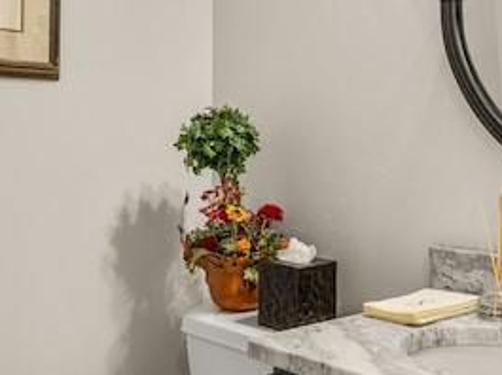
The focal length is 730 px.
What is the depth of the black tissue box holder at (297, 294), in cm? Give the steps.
Opposite edges: (258, 294), (337, 294)
Physical size ~ 15.7 cm
Apparent size = 337 - 258 = 79 px
Depth = focal length * physical size / apparent size = 730 * 15.7 / 79 = 145.1 cm
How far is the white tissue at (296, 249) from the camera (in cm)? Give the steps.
Opposite edges: (281, 248), (311, 262)
Physical size ~ 6.8 cm
Apparent size = sqrt((311 - 281)**2 + (262 - 248)**2) = 33 px
Depth = focal length * physical size / apparent size = 730 * 6.8 / 33 = 150.4 cm
